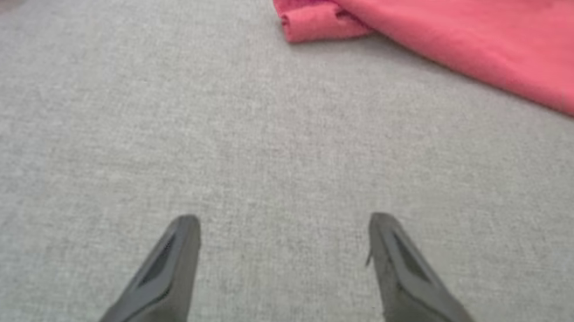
Farther one, pixel (166, 300) or pixel (110, 186)?
=> pixel (110, 186)
From where the camera sits, does pixel (135, 220) lie nearer than pixel (210, 163)?
=> yes
Along the viewing direction, how far away is pixel (403, 85)?
=> about 9.3 inches
How far away does pixel (183, 298) sit from the point where this was shot?
=> about 3.4 inches
Tell me the distance between the camera and pixel (504, 23).
=> about 10.9 inches
What's the length of the vector from pixel (403, 85) to pixel (110, 186)?
=> about 6.3 inches
